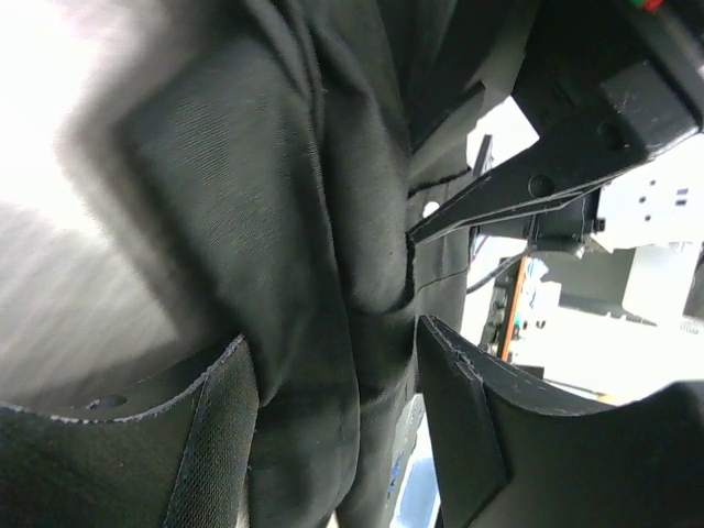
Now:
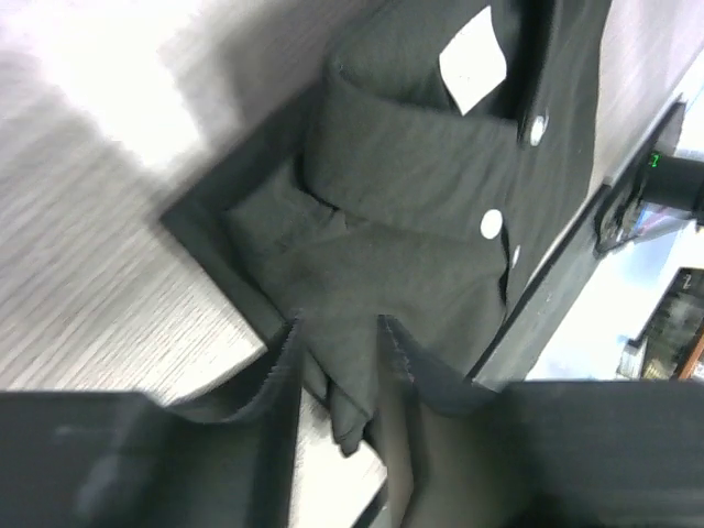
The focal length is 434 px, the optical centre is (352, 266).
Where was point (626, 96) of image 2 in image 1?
hidden
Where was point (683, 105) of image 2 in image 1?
[491, 137]
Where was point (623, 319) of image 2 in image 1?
[472, 331]
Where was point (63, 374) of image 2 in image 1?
out of view
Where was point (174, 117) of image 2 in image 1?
out of view
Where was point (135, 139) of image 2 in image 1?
out of view
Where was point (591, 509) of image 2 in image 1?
on the gripper
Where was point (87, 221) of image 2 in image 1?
out of view
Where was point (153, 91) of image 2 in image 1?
out of view
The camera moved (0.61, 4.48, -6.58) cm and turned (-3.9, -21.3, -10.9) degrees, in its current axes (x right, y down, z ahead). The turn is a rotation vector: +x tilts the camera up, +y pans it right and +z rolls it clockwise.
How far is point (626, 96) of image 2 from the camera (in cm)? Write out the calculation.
Same point in image 1: hidden, so can't triangulate
Depth: about 39.1 cm
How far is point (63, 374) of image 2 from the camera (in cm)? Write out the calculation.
Same point in image 1: out of view, so can't triangulate
Depth: about 14.4 cm
